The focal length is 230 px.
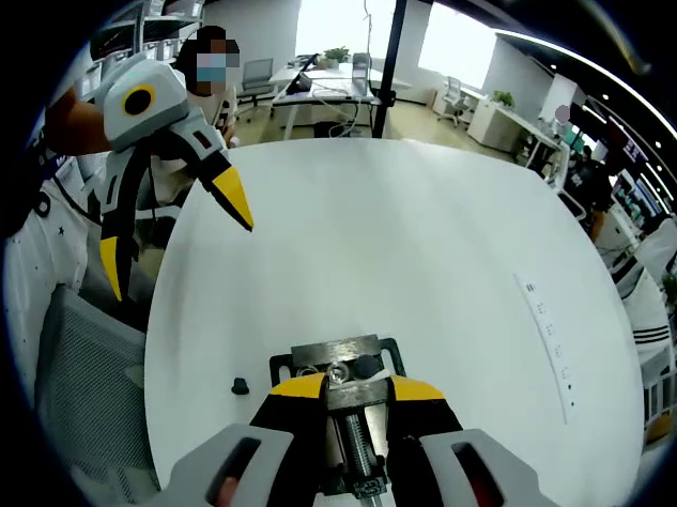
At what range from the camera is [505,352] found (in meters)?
0.224

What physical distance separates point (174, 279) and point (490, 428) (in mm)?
464

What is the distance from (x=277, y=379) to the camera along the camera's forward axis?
0.200 m

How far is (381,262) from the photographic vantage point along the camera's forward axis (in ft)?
0.998

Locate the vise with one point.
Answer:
(336, 354)

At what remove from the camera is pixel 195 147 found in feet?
0.455

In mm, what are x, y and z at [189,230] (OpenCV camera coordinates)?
(-251, -42, 321)

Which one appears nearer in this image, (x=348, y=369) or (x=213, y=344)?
(x=348, y=369)

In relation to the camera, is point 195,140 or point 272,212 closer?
point 195,140

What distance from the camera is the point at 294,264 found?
0.961 feet

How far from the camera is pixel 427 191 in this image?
420 mm

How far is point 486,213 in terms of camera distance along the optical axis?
40.3 cm

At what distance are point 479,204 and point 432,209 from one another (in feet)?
0.460

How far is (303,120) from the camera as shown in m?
2.263

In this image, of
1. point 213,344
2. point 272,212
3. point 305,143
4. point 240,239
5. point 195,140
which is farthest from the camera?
point 305,143

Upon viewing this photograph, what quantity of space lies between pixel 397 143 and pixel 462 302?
0.465 meters

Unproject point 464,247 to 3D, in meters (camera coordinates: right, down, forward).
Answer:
(0.208, -0.012, 0.334)

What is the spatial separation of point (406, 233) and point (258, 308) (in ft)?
0.792
